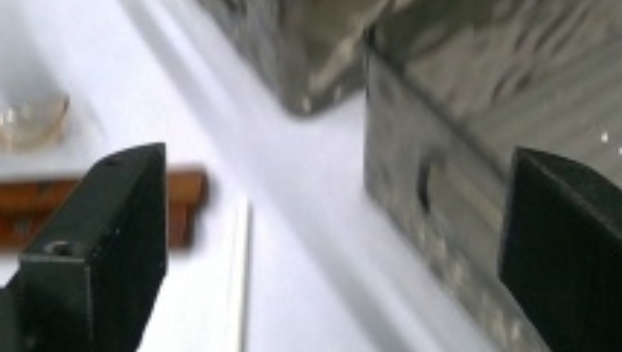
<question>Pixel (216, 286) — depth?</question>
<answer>I'd estimate 8.6 in.</answer>
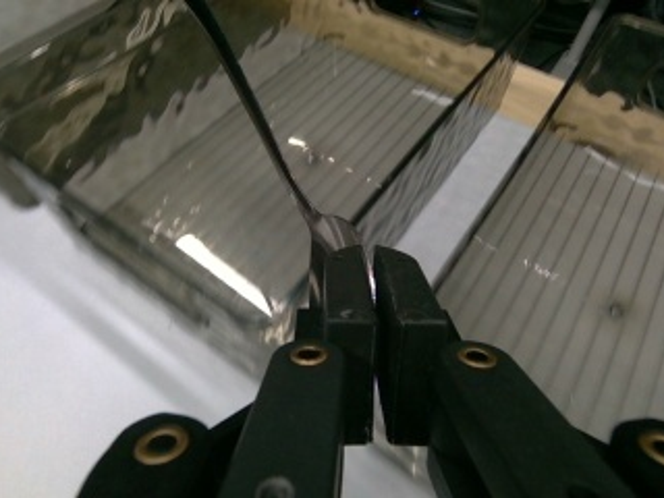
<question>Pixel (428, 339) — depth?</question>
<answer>I'd estimate 2.9 in.</answer>
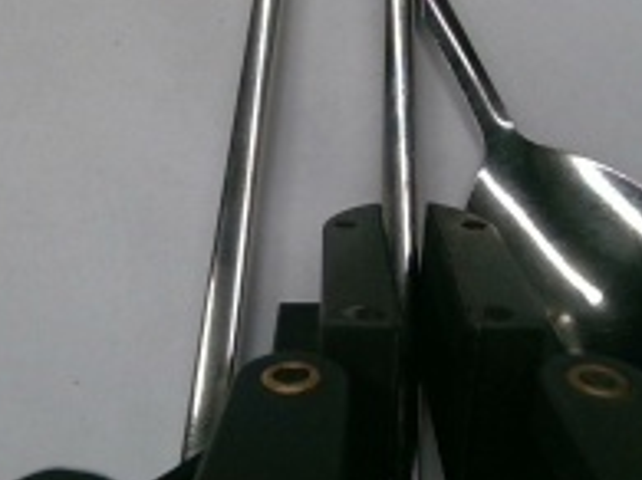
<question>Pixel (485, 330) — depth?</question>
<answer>I'd estimate 2.7 in.</answer>
